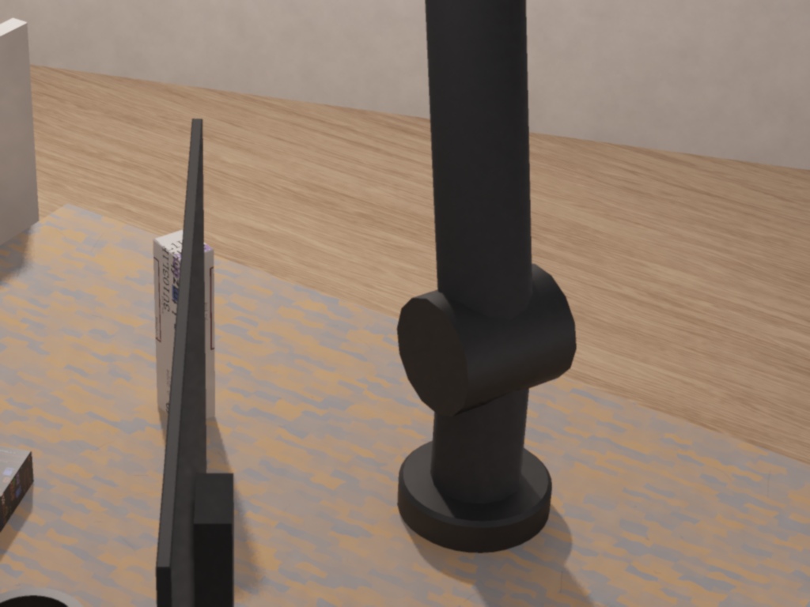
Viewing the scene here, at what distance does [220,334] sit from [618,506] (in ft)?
1.51

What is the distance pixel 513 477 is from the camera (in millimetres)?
1726

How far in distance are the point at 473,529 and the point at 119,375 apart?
1.394 feet

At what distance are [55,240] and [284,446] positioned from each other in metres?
0.45

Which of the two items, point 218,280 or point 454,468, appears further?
point 218,280

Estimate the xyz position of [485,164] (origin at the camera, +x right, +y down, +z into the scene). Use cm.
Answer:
(6.4, -11.0, 157.2)

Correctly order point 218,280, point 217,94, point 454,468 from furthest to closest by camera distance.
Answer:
point 217,94 → point 218,280 → point 454,468

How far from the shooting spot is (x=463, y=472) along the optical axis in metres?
1.71

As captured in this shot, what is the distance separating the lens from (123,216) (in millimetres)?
3644

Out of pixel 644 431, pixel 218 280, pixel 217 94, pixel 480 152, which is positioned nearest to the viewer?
pixel 480 152

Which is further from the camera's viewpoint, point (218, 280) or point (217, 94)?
point (217, 94)

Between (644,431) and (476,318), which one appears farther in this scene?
(644,431)

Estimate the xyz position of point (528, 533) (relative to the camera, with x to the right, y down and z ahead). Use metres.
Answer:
(0.107, 0.200, 1.725)

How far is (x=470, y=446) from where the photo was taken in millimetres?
1690

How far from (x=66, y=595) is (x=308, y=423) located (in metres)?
0.37

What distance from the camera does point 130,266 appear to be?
210.2cm

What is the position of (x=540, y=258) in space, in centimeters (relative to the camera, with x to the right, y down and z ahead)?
(24.5, -8.2, 358.0)

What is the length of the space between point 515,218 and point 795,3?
2.30 meters

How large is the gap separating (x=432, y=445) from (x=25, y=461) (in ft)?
1.18

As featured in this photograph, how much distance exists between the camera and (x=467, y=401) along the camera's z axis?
5.342 feet

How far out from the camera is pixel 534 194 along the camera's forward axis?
3.78m

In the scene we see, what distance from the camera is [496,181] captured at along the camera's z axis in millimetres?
1580

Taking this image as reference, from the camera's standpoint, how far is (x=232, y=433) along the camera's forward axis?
1.85 meters
